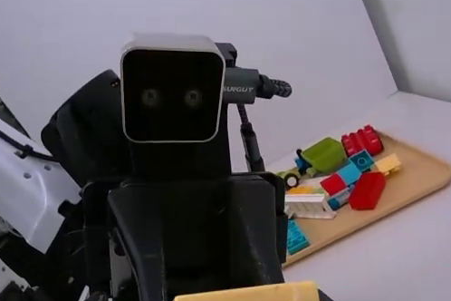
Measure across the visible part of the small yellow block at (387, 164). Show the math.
Physical size ~ 3.4 cm
Edge pixels: (377, 170), (398, 159)
Size in the image = sqrt((398 - 377)**2 + (170 - 159)**2) = 24 px
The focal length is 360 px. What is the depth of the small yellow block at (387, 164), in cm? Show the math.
Depth = focal length * physical size / size in the image = 360 * 3.4 / 24 = 51.0 cm
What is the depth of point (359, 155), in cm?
59.4
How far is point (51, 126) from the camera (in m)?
0.243
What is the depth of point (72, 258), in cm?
27.0
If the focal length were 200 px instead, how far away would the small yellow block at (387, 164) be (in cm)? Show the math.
Depth = focal length * physical size / size in the image = 200 * 3.4 / 24 = 28.3 cm
